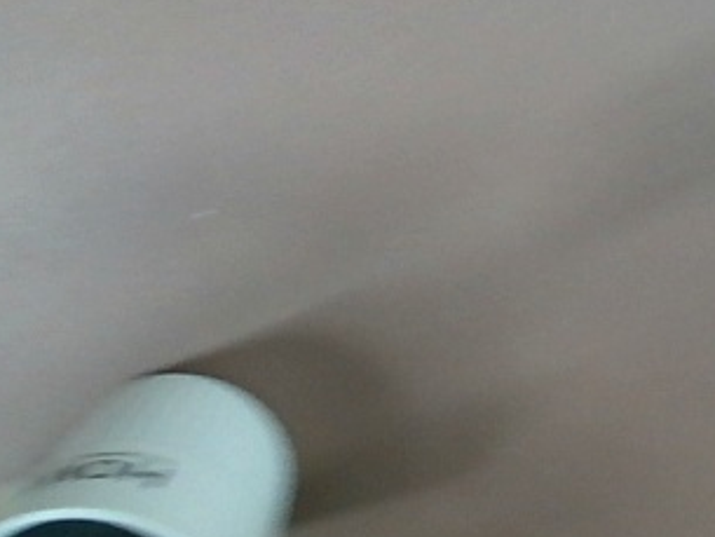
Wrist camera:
Q: Tell me if the spot at (488, 526) is beyond 10cm from the camera.
A: yes
Q: I'd like the distance from the camera to the spot at (603, 97).
A: approx. 28.9cm
Q: Give the depth of the spot at (657, 141) relative to the camera.
A: approx. 29.1cm
Q: Report the depth value at the spot at (453, 270).
A: approx. 31.2cm
Q: Q: distance between the spot at (127, 127) and the spot at (453, 270)?
A: approx. 11.8cm
Q: Please estimate how far the spot at (310, 221) lies from the spot at (176, 45).
A: approx. 7.1cm
